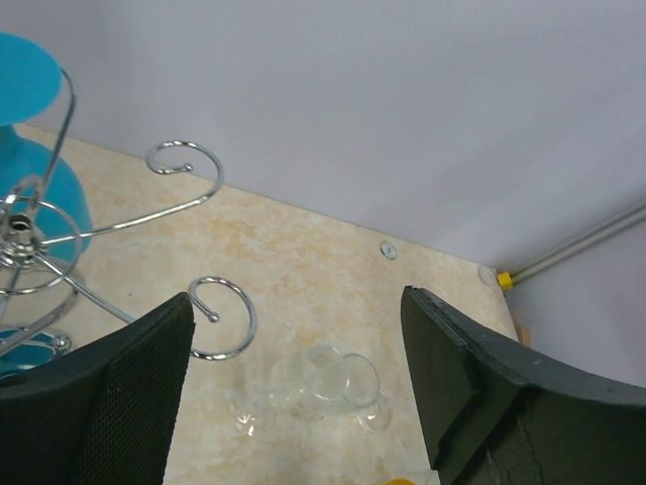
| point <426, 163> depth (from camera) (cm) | 74.3 |
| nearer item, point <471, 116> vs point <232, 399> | point <232, 399> |
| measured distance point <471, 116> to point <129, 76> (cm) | 48.8 |
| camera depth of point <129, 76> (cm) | 55.0 |
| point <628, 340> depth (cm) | 85.2 |
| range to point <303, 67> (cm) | 56.8 |
